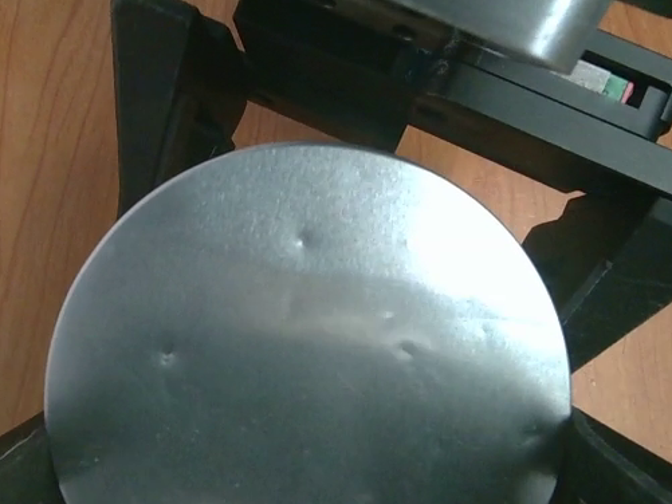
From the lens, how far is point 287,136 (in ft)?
0.707

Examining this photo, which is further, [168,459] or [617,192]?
[617,192]

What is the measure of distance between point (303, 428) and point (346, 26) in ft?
0.324

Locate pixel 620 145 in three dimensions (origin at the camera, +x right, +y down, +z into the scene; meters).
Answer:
(0.057, -0.021, 0.108)

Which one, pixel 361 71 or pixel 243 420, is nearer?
pixel 243 420

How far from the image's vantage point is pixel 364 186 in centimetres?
8.4

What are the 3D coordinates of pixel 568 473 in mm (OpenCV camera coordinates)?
(37, 35, 85)

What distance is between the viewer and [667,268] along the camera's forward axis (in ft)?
0.364

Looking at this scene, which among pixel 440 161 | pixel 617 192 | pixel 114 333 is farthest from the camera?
pixel 440 161

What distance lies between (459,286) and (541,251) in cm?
7.7

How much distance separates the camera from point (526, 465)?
0.088 metres

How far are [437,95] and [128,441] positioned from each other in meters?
0.088

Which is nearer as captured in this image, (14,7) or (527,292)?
(527,292)

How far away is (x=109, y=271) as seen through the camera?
83 millimetres

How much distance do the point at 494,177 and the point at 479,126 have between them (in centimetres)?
10.8

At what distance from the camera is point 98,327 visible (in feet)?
0.274

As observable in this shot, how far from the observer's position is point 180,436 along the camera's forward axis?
84 mm

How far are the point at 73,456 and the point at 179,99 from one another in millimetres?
77

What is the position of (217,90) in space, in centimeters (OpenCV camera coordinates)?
(-3.2, -4.4, 14.1)

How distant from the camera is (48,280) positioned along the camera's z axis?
19.0 centimetres

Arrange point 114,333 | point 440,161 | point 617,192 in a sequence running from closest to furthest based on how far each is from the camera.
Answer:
point 114,333 → point 617,192 → point 440,161

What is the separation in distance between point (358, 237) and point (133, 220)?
3.6cm

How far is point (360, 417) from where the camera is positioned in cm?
8.6
